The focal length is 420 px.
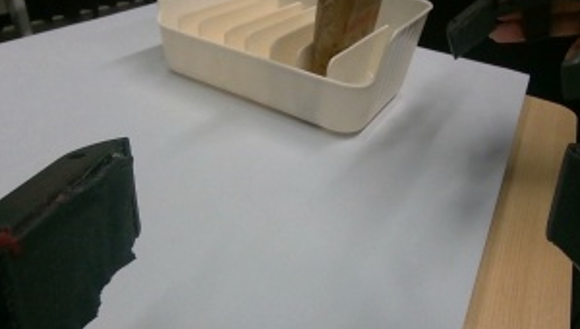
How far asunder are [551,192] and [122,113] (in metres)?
0.356

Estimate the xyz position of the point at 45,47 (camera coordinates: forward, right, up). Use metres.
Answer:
(0.446, -0.259, 0.124)

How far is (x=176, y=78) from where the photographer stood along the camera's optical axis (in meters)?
0.410

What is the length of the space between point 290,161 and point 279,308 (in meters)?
0.124

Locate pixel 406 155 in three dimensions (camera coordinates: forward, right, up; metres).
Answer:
(0.331, 0.093, 0.007)

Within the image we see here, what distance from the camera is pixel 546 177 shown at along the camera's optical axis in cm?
34.6

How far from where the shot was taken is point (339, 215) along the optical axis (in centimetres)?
27.0

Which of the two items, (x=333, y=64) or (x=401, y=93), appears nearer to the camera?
(x=333, y=64)

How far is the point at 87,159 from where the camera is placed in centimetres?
8.5

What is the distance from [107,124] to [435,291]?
26.7 centimetres

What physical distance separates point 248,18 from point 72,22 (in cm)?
229.2

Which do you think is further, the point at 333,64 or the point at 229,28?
the point at 229,28

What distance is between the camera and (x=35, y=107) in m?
0.348

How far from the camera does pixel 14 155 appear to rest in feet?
0.968

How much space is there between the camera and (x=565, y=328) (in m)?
0.233

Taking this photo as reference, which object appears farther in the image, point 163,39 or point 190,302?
point 163,39

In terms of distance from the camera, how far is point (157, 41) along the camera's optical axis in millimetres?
482
